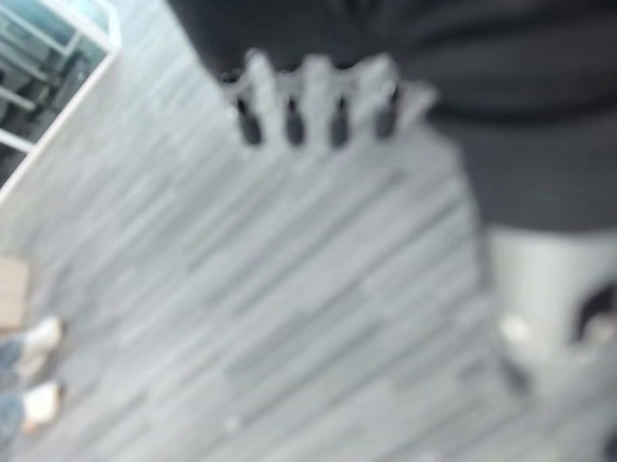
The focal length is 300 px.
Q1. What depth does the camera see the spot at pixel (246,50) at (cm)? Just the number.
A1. 8.6

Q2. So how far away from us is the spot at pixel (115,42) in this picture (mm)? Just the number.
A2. 1398

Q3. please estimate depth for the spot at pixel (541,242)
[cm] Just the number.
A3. 8.0

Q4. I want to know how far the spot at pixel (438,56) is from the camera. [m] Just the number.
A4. 0.061

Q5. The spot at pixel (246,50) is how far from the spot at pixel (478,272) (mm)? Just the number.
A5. 400

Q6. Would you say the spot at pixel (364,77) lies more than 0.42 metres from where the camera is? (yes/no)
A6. Yes

